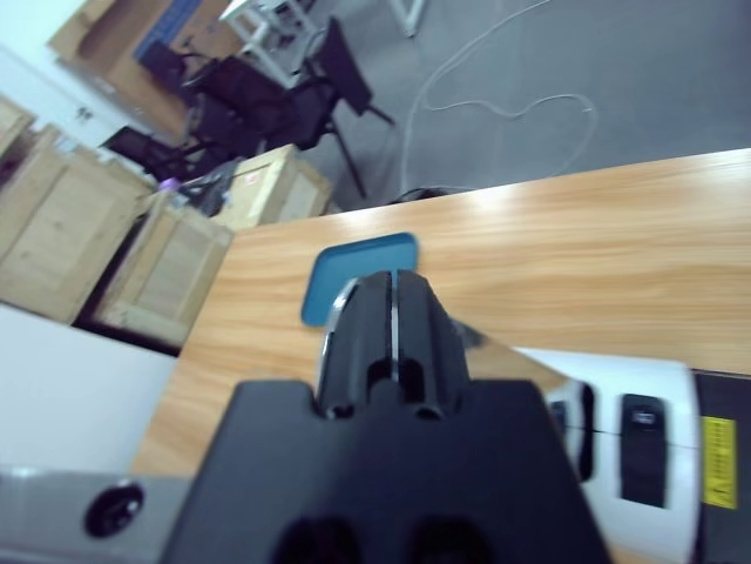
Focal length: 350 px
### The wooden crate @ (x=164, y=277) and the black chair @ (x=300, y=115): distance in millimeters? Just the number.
1052

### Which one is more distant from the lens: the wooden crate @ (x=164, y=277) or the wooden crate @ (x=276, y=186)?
wooden crate @ (x=276, y=186)

